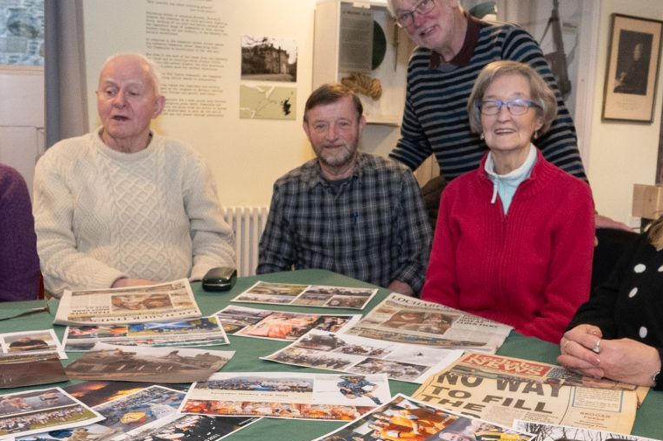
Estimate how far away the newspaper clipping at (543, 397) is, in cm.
107.1
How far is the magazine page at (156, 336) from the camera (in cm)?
139.4
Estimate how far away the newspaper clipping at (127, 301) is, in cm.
161.8
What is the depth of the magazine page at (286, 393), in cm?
107.4
